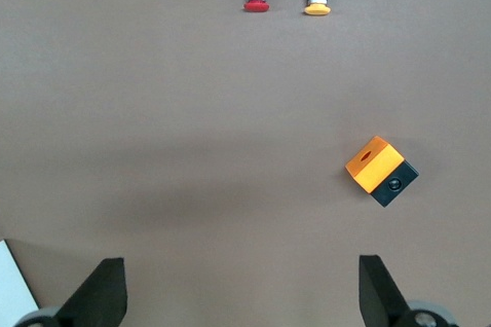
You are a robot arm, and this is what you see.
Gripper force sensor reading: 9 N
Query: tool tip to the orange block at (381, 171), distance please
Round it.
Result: 45 centimeters
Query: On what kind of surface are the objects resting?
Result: A plain, smooth grey surface.
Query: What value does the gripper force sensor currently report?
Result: 9 N.
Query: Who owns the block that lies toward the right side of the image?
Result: The owner of the block cannot be determined from the photo.
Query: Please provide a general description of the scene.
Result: An orange block with a dark side lies toward the right, and the ends of a red object and a yellow object are visible at the top edge. Two black gripper fingers extend into view from the bottom, and part of a pale, flat-looking object appears at the lower left.
